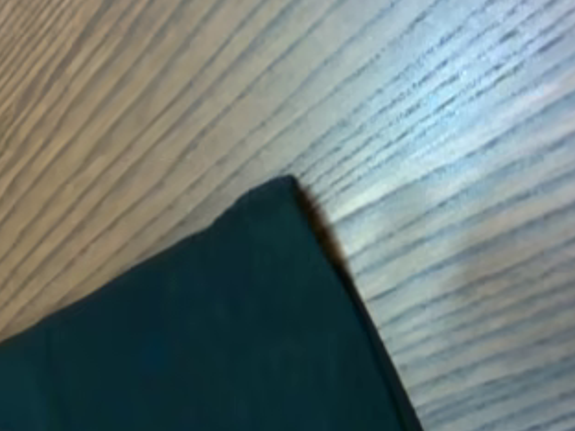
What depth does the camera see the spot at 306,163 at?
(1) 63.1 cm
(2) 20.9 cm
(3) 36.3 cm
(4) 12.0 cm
2
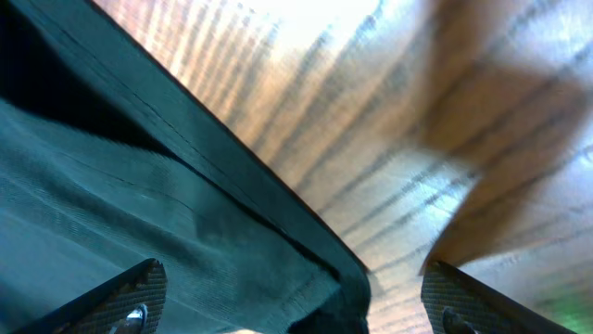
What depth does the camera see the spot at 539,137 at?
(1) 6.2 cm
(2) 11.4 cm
1
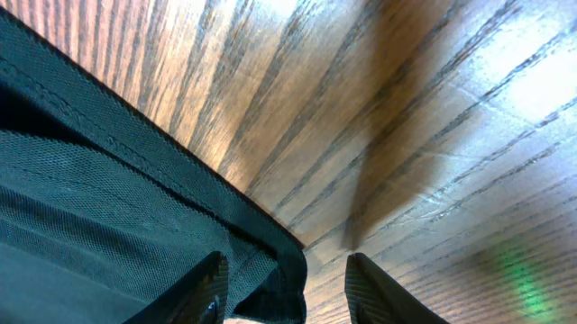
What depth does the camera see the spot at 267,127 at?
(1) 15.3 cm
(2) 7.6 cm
2
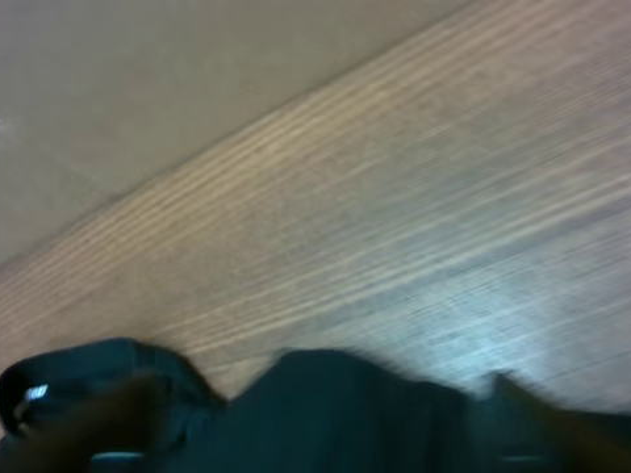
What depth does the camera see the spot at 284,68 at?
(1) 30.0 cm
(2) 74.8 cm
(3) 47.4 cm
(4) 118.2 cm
1
